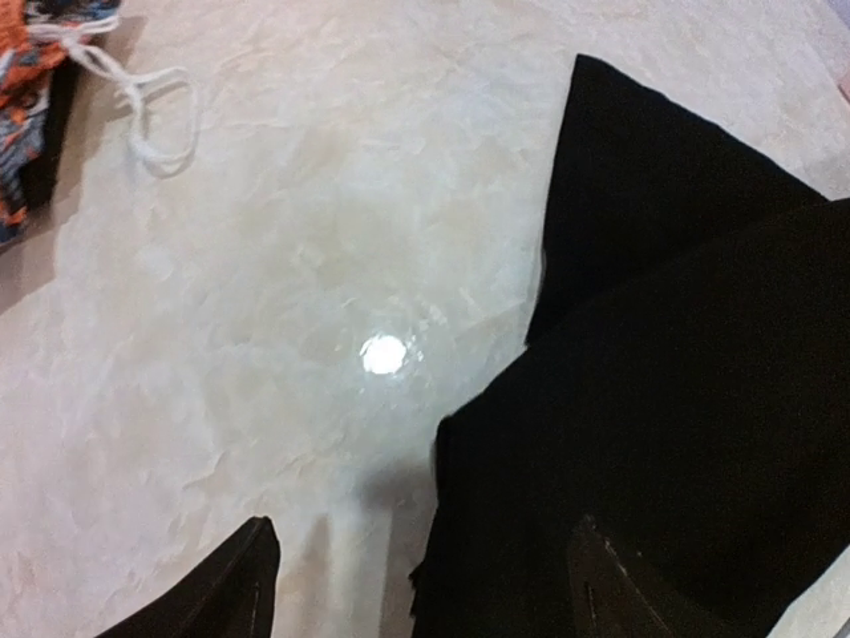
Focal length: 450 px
- the white drawstring at (x=89, y=56) lateral position vs fingertips: 179 mm to the left
- the black garment at (x=671, y=406) left/right from fingers: 106 mm to the right
- fingertips to the black garment at (x=671, y=406) along approach axis: 76 mm
- the white drawstring at (x=89, y=56) ahead of fingertips along the gripper's pointing direction: 149 mm
- the white drawstring at (x=89, y=56) offset above or below gripper aim (wrist camera): 140 mm up
